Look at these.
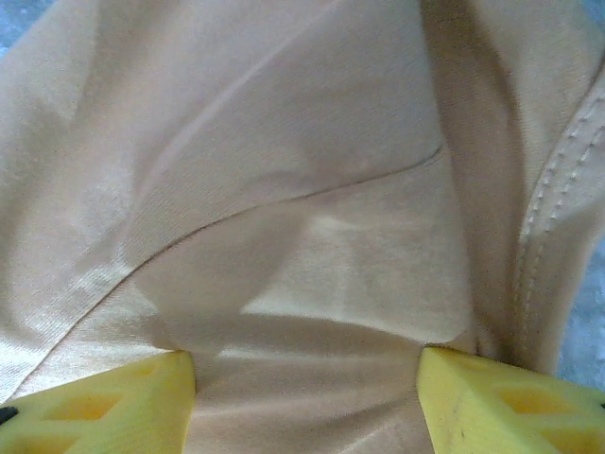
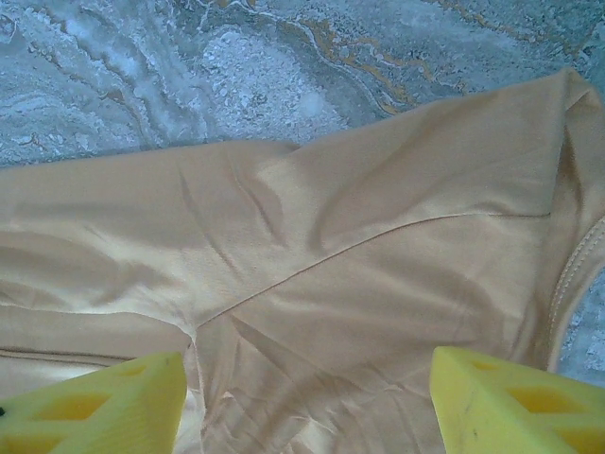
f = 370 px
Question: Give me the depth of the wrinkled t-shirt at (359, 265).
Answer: 181 mm

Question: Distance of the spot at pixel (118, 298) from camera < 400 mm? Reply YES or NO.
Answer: YES

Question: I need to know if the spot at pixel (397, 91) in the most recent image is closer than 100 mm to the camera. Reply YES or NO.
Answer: NO

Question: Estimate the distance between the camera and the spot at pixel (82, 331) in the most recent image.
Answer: 227 mm

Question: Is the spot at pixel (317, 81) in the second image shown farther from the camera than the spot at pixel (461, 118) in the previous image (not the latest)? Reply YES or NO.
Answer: YES

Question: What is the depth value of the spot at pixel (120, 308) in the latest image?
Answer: 215 mm

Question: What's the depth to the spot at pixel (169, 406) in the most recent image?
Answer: 85 mm

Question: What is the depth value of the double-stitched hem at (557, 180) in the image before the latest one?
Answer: 76 mm

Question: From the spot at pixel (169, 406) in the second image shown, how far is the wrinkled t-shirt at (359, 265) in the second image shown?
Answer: 115 mm

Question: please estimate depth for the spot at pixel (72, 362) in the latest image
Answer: 231 mm

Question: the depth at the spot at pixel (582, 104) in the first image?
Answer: 72 mm

